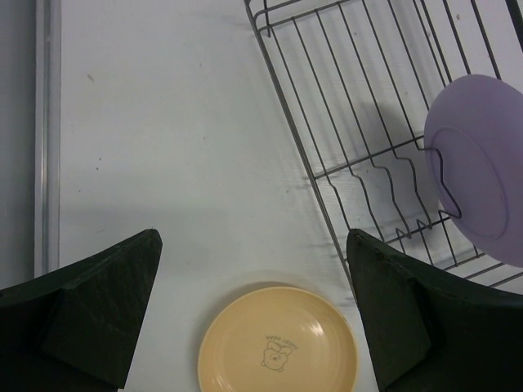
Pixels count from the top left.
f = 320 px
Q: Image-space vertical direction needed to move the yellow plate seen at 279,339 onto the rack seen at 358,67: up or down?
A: up
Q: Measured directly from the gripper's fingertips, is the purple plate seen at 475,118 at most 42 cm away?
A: Yes.
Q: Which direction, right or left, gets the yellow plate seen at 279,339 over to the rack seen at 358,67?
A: right
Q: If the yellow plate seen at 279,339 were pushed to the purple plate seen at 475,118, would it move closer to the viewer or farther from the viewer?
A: closer
